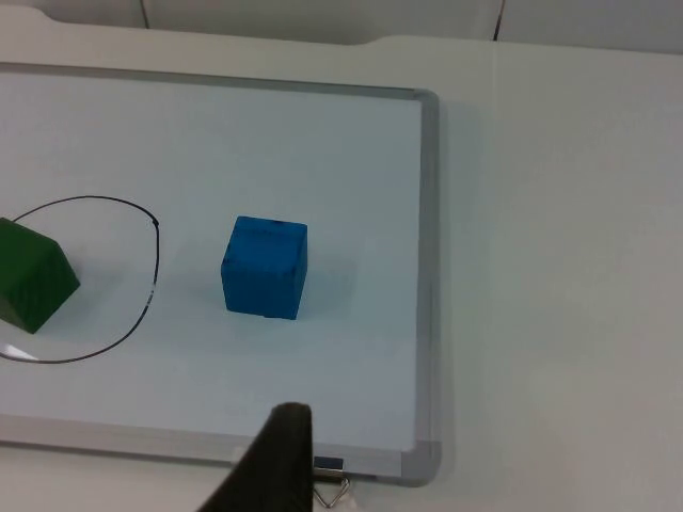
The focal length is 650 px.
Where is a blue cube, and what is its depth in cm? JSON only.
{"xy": [265, 269], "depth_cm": 41.7}
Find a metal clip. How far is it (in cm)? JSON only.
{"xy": [333, 491], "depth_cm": 38.1}
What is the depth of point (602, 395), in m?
0.42
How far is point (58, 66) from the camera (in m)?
0.65
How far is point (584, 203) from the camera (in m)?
0.53
